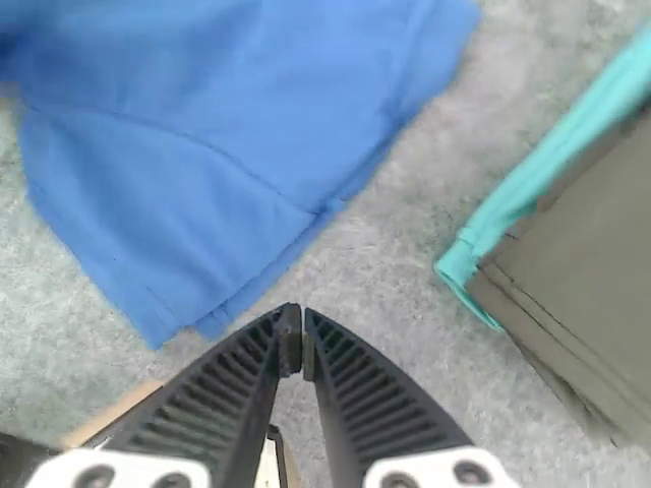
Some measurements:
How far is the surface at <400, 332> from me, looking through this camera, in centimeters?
24.8cm, roughly.
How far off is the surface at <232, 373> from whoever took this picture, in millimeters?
105mm.
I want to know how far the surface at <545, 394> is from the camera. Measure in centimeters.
Looks like 26.7cm.
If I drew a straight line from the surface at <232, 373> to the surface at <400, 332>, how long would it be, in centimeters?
Somewhere around 15.6cm.
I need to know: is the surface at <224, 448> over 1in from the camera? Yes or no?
yes
